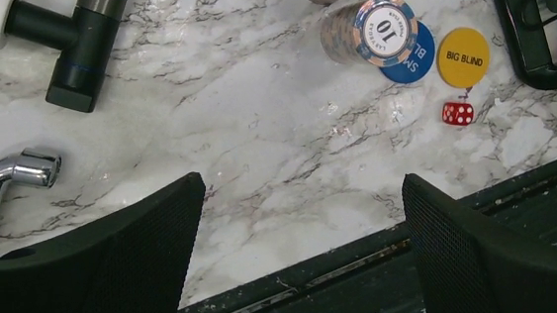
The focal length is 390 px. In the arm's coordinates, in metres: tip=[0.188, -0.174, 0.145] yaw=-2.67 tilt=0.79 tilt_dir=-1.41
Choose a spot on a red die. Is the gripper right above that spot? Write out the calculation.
Red die: at (456, 113)
Going straight down, the gripper lands at: (254, 134)
Gap right in the image ≈ 0.153 m
Gap up in the image ≈ 0.013 m
Image right, in the arm's axes = (cos(yaw), sin(yaw)) = (cos(-2.67), sin(-2.67)) = (-0.891, -0.454)
Image up, in the arm's axes = (-sin(yaw), cos(yaw)) = (0.454, -0.891)
Move = gap right × image right + gap up × image up = 0.153 × (-0.891, -0.454) + 0.013 × (0.454, -0.891) = (-0.130, -0.081) m
Target = tip + move = (0.188, -0.174) + (-0.130, -0.081) = (0.058, -0.255) m
Distance to move = √((-0.130)² + (-0.081)²) = 0.153 m
Lined up (within 0.02 m)? 0.153 ≥ 0.02, so no
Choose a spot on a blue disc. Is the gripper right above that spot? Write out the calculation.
Blue disc: at (408, 72)
Going straight down, the gripper lands at: (254, 134)
Gap right in the image ≈ 0.117 m
Gap up in the image ≈ 0.044 m
Image right, in the arm's axes = (cos(yaw), sin(yaw)) = (cos(-2.67), sin(-2.67)) = (-0.891, -0.454)
Image up, in the arm's axes = (-sin(yaw), cos(yaw)) = (0.454, -0.891)
Move = gap right × image right + gap up × image up = 0.117 × (-0.891, -0.454) + 0.044 × (0.454, -0.891) = (-0.084, -0.092) m
Target = tip + move = (0.188, -0.174) + (-0.084, -0.092) = (0.104, -0.266) m
Distance to move = √((-0.084)² + (-0.092)²) = 0.125 m
Lined up (within 0.02 m)? 0.125 ≥ 0.02, so no
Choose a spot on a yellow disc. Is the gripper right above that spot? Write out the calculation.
Yellow disc: at (465, 52)
Going straight down, the gripper lands at: (254, 134)
Gap right in the image ≈ 0.168 m
Gap up in the image ≈ 0.060 m
Image right, in the arm's axes = (cos(yaw), sin(yaw)) = (cos(-2.67), sin(-2.67)) = (-0.891, -0.454)
Image up, in the arm's axes = (-sin(yaw), cos(yaw)) = (0.454, -0.891)
Move = gap right × image right + gap up × image up = 0.168 × (-0.891, -0.454) + 0.060 × (0.454, -0.891) = (-0.122, -0.130) m
Target = tip + move = (0.188, -0.174) + (-0.122, -0.130) = (0.066, -0.304) m
Distance to move = √((-0.122)² + (-0.130)²) = 0.178 m
Lined up (within 0.02 m)? 0.178 ≥ 0.02, so no
